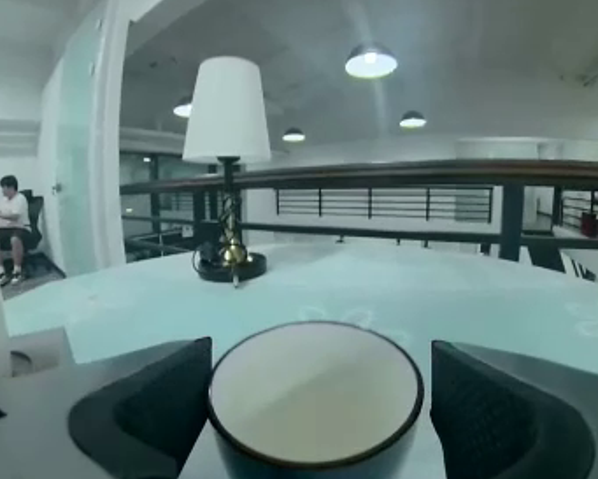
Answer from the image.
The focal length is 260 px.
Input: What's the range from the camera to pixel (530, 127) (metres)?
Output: about 3.80 m
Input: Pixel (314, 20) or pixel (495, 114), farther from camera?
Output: pixel (495, 114)
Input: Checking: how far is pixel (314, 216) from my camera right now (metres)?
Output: about 6.49 m
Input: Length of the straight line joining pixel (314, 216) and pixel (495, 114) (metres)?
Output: about 4.57 m
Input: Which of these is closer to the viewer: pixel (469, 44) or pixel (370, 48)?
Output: pixel (370, 48)
